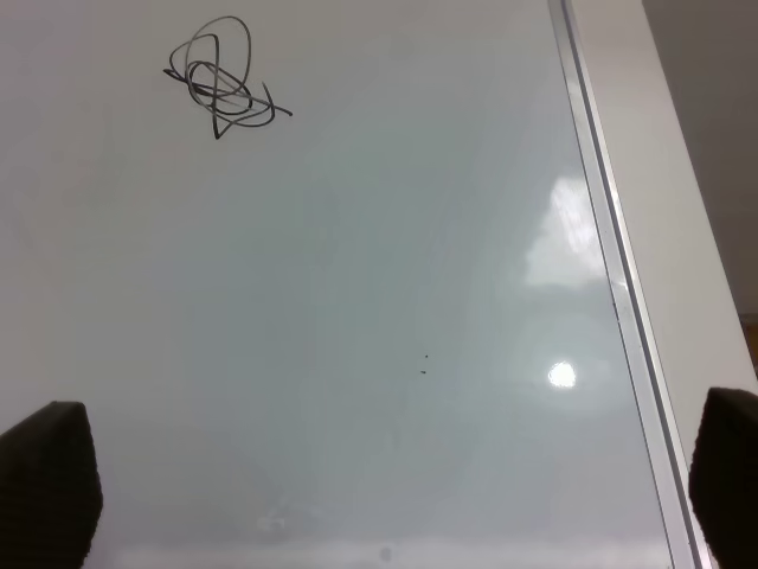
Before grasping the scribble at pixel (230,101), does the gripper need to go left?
yes
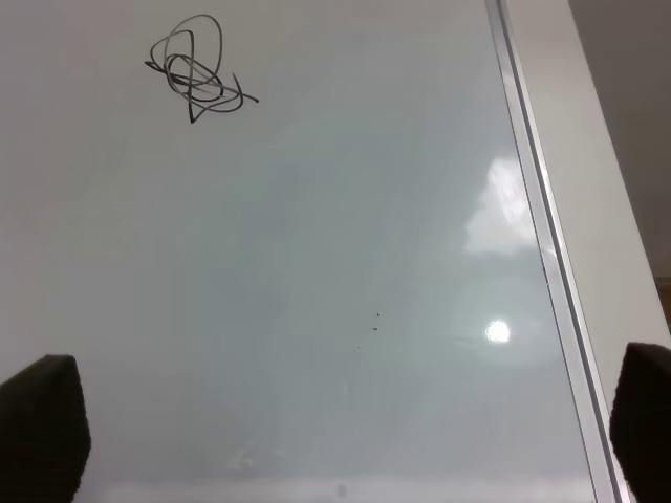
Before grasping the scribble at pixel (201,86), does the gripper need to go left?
yes
